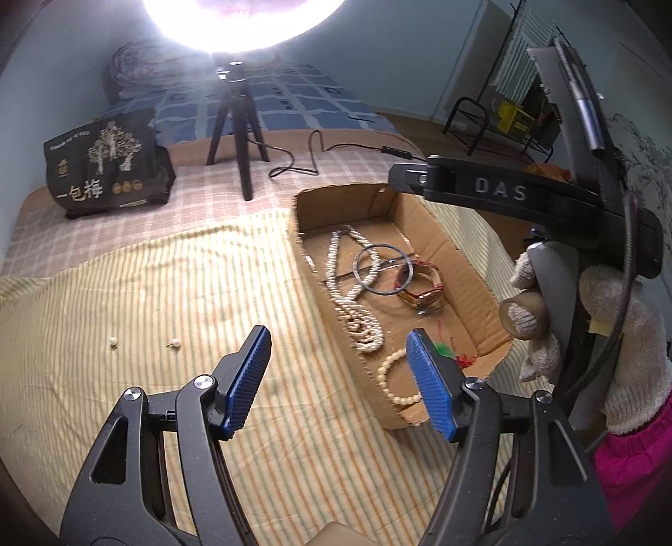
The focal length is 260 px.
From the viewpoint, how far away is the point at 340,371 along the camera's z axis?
24.0cm

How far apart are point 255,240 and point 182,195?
159 millimetres

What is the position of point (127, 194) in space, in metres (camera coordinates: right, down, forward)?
(-0.304, -0.103, 0.276)

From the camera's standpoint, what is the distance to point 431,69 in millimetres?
1475

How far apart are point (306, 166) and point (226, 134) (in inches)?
9.35

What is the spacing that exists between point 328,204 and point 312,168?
0.156 metres

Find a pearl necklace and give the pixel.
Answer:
(357, 319)

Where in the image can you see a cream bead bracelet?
(391, 378)

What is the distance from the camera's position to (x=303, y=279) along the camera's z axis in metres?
0.294

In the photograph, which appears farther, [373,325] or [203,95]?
[203,95]

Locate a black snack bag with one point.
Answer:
(105, 164)

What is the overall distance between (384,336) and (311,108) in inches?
27.52

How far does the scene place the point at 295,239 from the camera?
0.843 feet

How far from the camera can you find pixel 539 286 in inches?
4.86

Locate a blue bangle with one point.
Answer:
[382, 269]

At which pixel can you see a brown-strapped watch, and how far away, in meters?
(424, 294), 0.283 meters

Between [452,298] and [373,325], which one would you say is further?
[452,298]

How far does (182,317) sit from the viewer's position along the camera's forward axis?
23.5cm

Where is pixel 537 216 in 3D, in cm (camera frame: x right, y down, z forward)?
(8.2, -2.0, 8.1)

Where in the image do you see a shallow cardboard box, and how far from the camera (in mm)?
[462, 269], 290 mm

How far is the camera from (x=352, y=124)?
646 mm

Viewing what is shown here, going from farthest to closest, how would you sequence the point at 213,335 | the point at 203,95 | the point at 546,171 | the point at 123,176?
the point at 546,171
the point at 203,95
the point at 123,176
the point at 213,335

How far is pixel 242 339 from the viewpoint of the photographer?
0.779 feet
